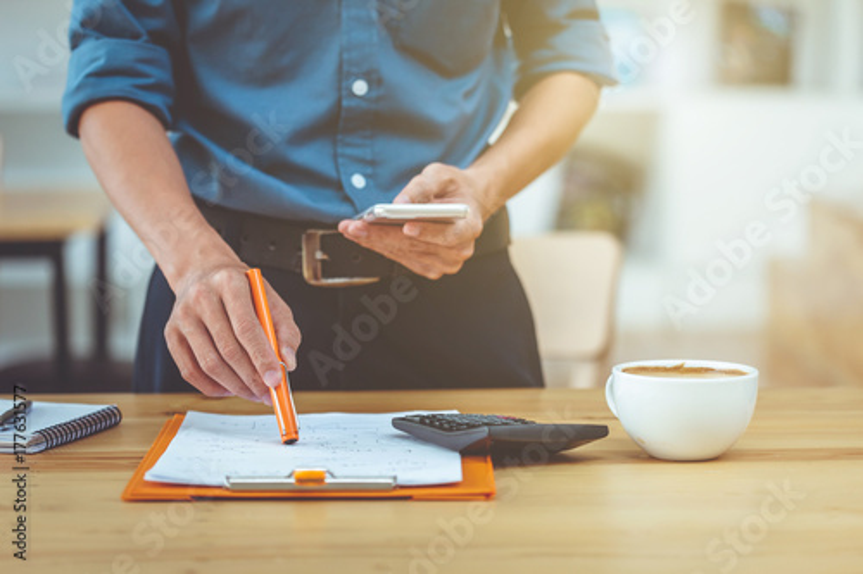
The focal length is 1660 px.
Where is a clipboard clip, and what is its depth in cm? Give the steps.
Position in the image: (308, 481)
Edge pixels: (225, 481), (394, 481)
Size in the image = 394 - 225 = 169 px
Actual size ~ 10.8 cm
Distance = focal length * actual size / size in the image = 1660 * 10.8 / 169 = 106.1 cm
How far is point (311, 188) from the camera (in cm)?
147.8
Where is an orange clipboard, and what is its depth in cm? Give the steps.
Position in the image: (166, 490)
Edge pixels: (132, 476), (494, 486)
Size in the image = sqrt((494 - 132)**2 + (486 - 476)**2) = 362 px
Actual size ~ 23.5 cm
Distance = focal length * actual size / size in the image = 1660 * 23.5 / 362 = 107.8 cm
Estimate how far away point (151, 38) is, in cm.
147.5
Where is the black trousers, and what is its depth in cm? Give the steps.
Position in the image: (384, 333)
Edge pixels: (138, 343), (532, 326)
Size in the image = sqrt((532 - 138)**2 + (343 - 326)**2) = 394 px
Actual size ~ 35.9 cm
Distance = focal length * actual size / size in the image = 1660 * 35.9 / 394 = 151.3 cm
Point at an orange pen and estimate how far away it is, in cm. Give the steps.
Position in the image: (283, 386)
Edge pixels: (254, 269), (292, 443)
Size in the image = sqrt((292 - 254)**2 + (443 - 269)**2) = 178 px
Actual size ~ 12.6 cm
Distance = focal length * actual size / size in the image = 1660 * 12.6 / 178 = 117.5 cm
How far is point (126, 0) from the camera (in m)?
1.47
